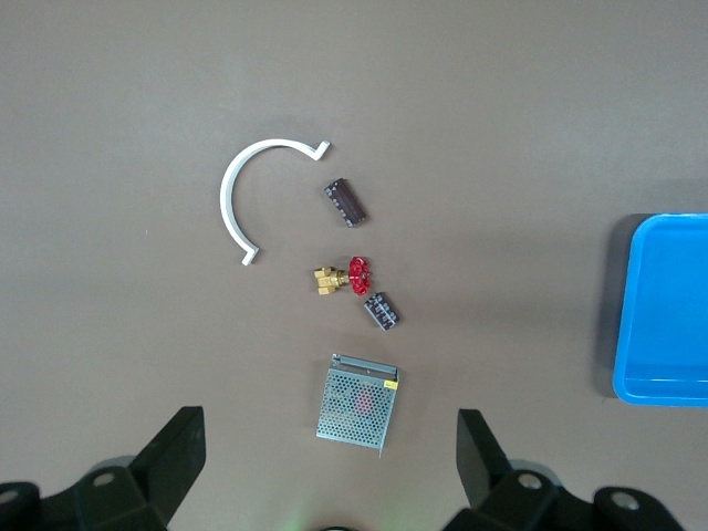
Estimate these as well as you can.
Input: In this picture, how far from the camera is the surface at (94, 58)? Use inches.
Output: 22.3 inches
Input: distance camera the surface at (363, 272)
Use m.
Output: 0.577 meters
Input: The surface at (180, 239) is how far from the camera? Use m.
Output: 0.611 meters
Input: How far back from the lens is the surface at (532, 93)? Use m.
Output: 0.544 meters
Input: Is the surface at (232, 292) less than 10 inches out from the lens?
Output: No
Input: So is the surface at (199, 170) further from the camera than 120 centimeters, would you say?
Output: No
